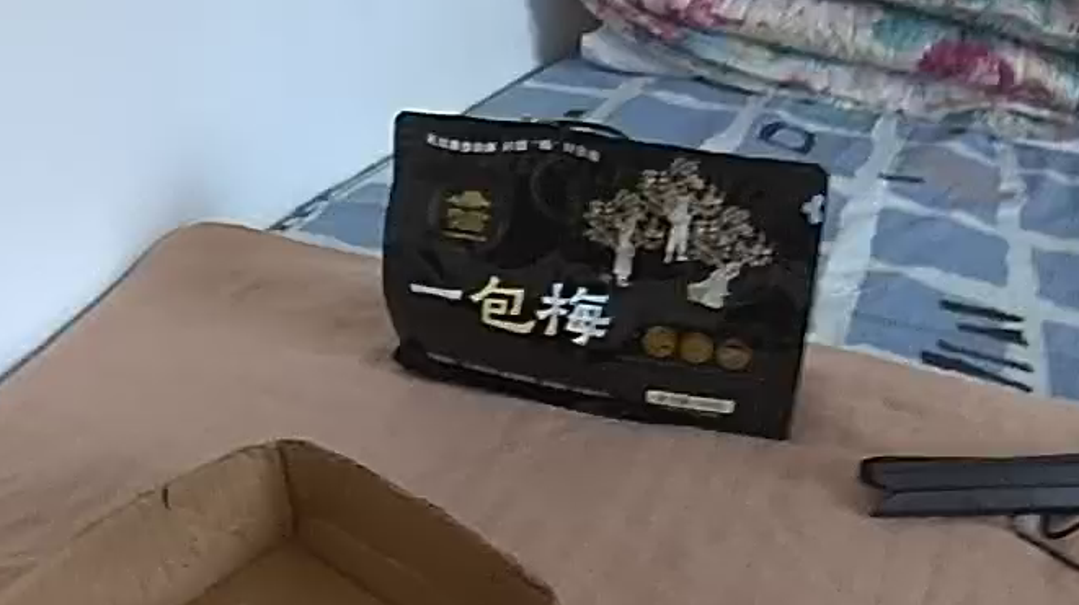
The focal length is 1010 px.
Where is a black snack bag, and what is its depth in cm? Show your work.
Pixel: (606, 297)
Edge pixels: (382, 234), (812, 306)
Size in pixels = √((812 − 382)² + (306 − 234)²) = 436 px
Real size ≈ 23.3 cm
Distance = focal length × real size ÷ size in pixels = 1010 × 23.3 ÷ 436 = 54.0 cm
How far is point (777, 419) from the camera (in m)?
0.51
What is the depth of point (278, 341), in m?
0.62
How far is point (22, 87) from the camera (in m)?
0.57
